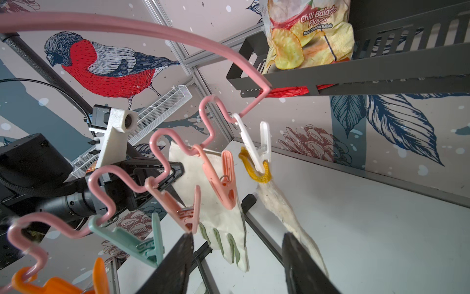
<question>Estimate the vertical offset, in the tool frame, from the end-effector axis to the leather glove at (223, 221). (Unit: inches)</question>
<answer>It's 5.4 in down.</answer>
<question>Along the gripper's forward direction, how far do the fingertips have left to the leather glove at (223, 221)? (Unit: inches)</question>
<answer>5.0 in from the fingertips.</answer>
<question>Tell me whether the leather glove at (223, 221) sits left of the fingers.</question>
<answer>yes</answer>
